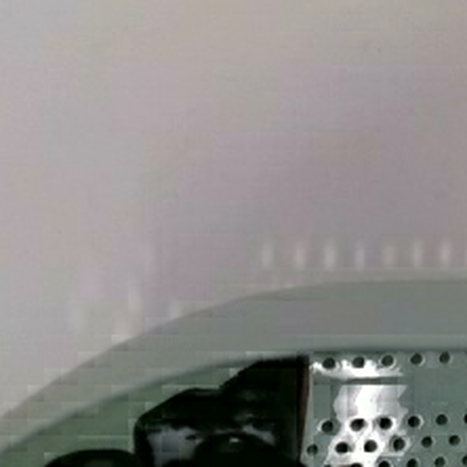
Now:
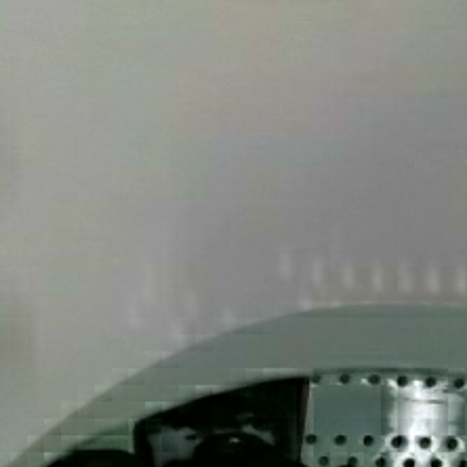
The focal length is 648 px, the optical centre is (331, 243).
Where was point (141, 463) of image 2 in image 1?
on the gripper
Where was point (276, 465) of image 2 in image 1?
on the gripper
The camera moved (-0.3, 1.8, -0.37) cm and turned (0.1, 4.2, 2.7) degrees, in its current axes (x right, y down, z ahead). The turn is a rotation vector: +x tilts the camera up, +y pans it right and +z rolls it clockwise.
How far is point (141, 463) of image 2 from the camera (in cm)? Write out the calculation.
In image 1: it moves with the camera, so can't triangulate
Depth by eye ≈ 9.8 cm
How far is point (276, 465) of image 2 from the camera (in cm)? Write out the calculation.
In image 1: it moves with the camera, so can't triangulate
Depth by eye ≈ 9.8 cm
